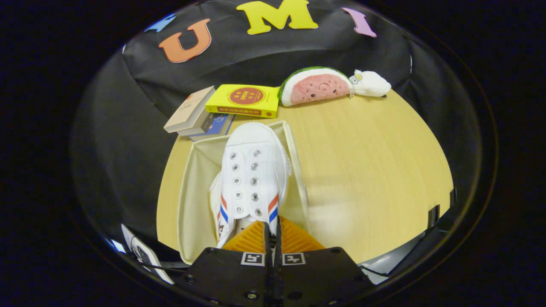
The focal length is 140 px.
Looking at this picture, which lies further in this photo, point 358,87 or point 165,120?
point 165,120

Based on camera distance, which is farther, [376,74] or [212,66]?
[212,66]

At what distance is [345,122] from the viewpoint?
1.127 ft

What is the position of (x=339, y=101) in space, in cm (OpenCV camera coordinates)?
(21.7, -21.7, 40.5)

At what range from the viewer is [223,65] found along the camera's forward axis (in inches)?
19.27

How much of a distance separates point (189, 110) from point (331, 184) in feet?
1.787

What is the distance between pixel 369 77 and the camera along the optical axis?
325mm

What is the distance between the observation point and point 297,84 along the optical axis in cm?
36.6

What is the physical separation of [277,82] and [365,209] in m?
0.699

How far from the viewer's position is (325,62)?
19.47 inches

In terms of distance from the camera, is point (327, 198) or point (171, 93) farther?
point (171, 93)

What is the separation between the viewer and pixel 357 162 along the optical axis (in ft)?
0.874

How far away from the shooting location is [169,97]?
0.569 meters

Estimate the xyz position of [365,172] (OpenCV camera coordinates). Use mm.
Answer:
(190, 40, 249)

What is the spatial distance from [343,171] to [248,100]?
1.248 feet

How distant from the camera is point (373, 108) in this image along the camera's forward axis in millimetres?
353

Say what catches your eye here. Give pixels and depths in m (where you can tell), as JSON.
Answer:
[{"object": "white canvas shoe", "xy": [251, 179]}, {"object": "wooden table", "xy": [362, 170], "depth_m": 0.253}, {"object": "open cream fabric storage box", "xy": [191, 204]}]

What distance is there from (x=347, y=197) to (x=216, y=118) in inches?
19.71
